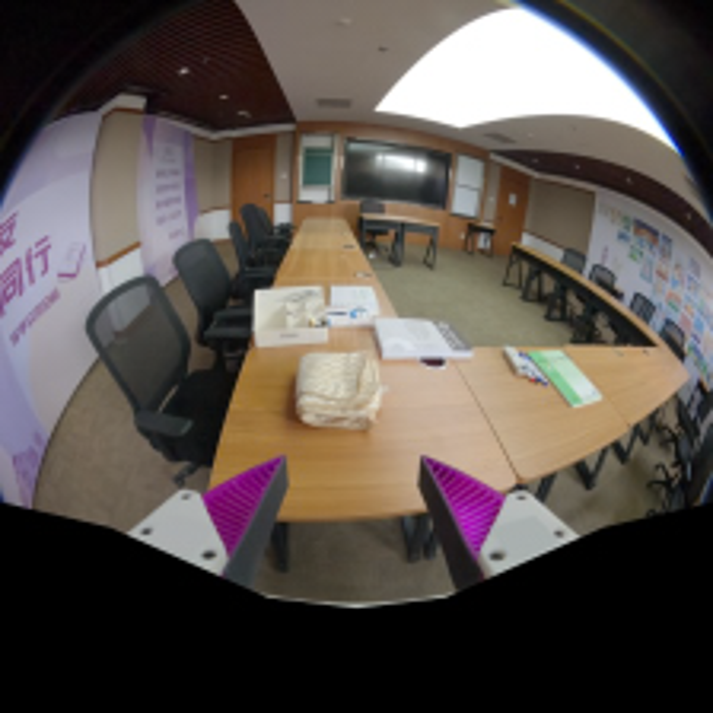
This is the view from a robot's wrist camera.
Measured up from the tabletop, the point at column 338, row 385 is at 5.2 centimetres.
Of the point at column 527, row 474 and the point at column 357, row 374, the point at column 357, row 374 is higher.
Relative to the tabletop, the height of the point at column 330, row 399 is 4.6 centimetres.
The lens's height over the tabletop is 44.1 centimetres.
